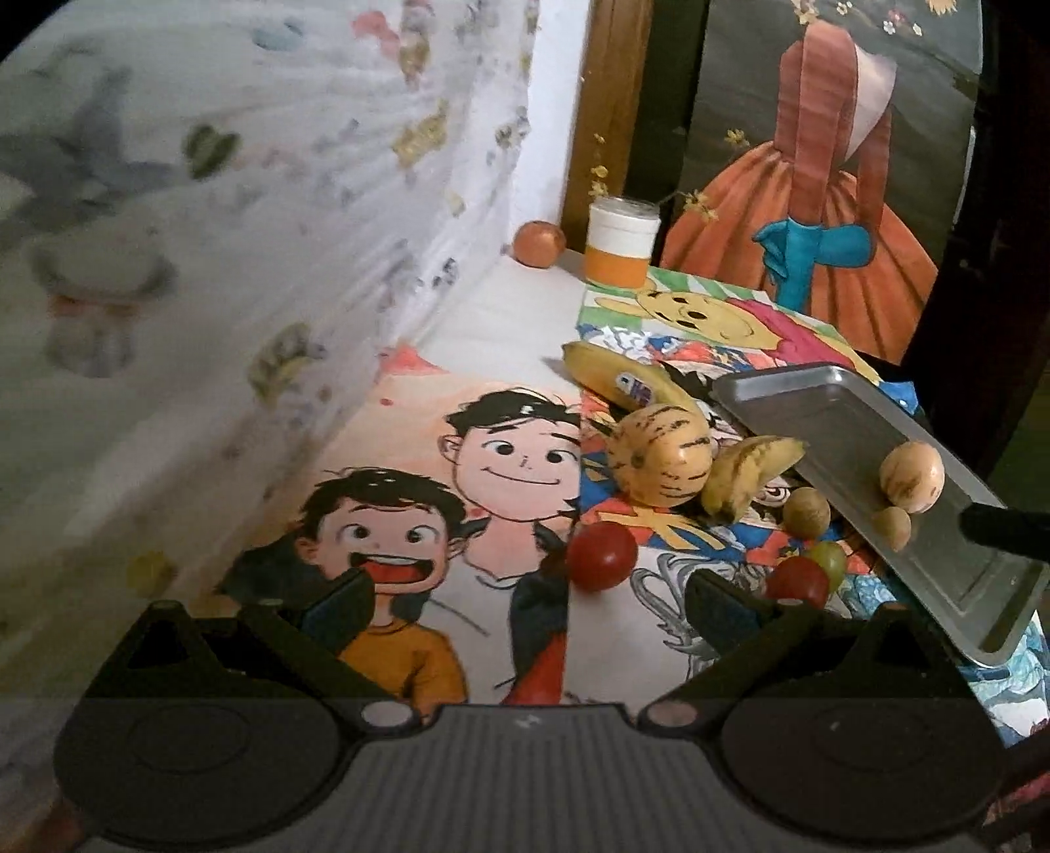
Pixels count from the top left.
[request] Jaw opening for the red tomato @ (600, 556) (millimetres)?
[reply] 31 millimetres
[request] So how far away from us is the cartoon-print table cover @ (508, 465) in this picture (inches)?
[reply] 10.3 inches
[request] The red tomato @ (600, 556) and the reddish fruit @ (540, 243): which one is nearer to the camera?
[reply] the red tomato
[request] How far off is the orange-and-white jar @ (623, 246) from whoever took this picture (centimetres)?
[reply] 51.1 centimetres
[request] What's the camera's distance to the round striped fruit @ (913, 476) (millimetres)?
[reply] 253 millimetres
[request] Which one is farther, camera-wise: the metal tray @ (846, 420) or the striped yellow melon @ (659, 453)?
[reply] the metal tray
